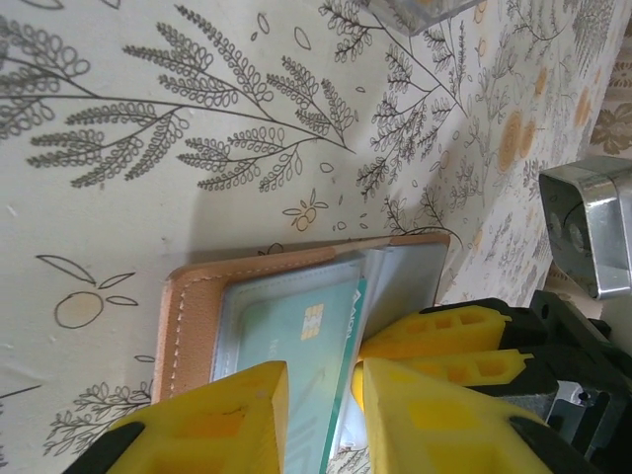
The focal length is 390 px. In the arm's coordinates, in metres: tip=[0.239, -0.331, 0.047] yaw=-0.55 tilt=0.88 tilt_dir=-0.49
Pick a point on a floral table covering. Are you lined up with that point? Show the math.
Floral table covering: pixel (197, 99)
Where the gripper would land, going straight down: (267, 343)
Offset right in the image ≈ -0.006 m
Offset up in the image ≈ 0.064 m
Image right, in the arm's axes = (cos(yaw), sin(yaw)) = (cos(-0.55), sin(-0.55)) = (0.853, -0.523)
Image up, in the arm's axes = (-sin(yaw), cos(yaw)) = (0.523, 0.853)
Move = offset right × image right + offset up × image up = -0.006 × (0.853, -0.523) + 0.064 × (0.523, 0.853) = (0.028, 0.058) m
New position = tip + move = (0.239, -0.331) + (0.028, 0.058) = (0.267, -0.273) m
Length of the move = √(0.028² + 0.058²) = 0.064 m
Lined up (within 0.02 m)? 0.064 ≥ 0.02, so no
